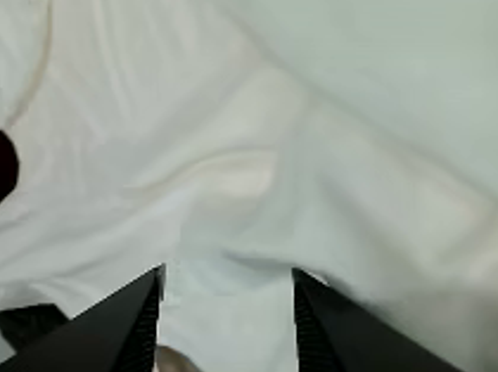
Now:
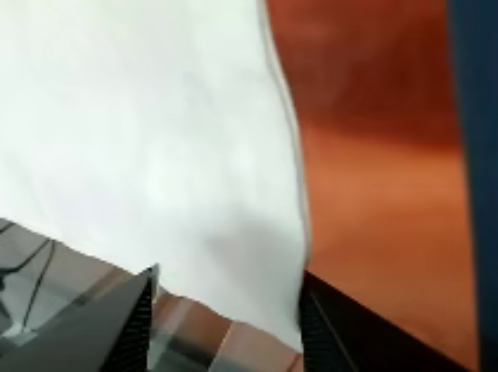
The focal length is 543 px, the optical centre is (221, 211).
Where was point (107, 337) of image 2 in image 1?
on the gripper
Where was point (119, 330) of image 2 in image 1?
on the gripper
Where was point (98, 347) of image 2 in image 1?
on the gripper
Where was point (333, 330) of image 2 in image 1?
on the gripper
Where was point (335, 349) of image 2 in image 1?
on the gripper
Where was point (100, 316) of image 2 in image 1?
on the gripper
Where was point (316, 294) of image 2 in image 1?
on the gripper
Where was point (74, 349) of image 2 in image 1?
on the gripper
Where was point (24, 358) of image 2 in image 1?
on the gripper
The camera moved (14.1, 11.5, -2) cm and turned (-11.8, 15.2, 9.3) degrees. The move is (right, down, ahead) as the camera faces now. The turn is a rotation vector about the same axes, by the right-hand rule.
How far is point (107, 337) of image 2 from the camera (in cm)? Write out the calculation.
In image 1: it moves with the camera, so can't triangulate
Depth by eye ≈ 15.0 cm
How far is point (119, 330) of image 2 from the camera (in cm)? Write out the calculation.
In image 1: it moves with the camera, so can't triangulate
Depth by eye ≈ 15.5 cm
